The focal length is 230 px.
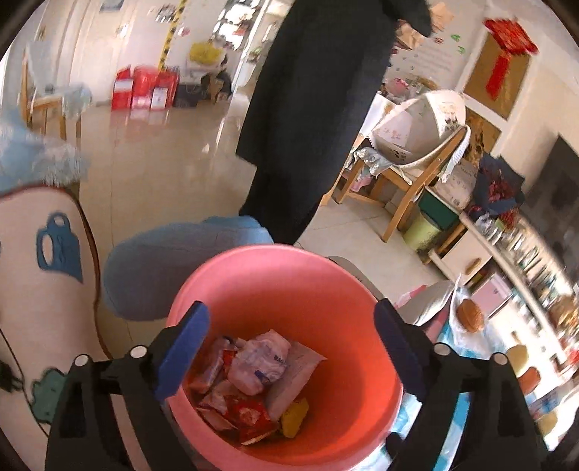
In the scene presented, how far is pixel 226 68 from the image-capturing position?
2365 mm

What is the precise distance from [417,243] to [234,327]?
151.6 centimetres

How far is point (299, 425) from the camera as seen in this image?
219 mm

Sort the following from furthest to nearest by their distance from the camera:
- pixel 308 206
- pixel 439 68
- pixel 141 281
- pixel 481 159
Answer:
1. pixel 439 68
2. pixel 481 159
3. pixel 308 206
4. pixel 141 281

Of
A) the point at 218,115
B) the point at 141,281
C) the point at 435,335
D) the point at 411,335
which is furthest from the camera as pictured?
the point at 218,115

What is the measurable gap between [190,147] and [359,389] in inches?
67.67

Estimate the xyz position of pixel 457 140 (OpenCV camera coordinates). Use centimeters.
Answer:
(89.4, -51.6, 91.3)

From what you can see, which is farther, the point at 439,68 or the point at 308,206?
the point at 439,68

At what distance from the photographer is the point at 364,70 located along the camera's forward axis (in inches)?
18.17

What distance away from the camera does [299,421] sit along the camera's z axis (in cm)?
22.3

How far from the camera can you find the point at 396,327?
0.253 ft

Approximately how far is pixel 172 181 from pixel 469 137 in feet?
5.479

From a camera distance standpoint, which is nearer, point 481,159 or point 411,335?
point 411,335

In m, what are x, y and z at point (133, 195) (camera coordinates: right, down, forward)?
(-0.774, -0.201, 0.946)

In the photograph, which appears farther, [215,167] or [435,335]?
[215,167]

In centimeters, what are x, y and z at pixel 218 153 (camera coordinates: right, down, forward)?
(-50.6, -58.5, 152.8)

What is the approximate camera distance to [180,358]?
73 millimetres

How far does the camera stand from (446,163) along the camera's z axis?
1027 mm

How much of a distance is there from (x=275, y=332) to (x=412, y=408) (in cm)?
20.3

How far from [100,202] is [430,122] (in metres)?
1.734

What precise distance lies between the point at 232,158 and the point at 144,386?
164.8 centimetres

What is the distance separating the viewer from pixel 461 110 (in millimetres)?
898

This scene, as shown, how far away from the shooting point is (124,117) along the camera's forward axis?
5.194 feet
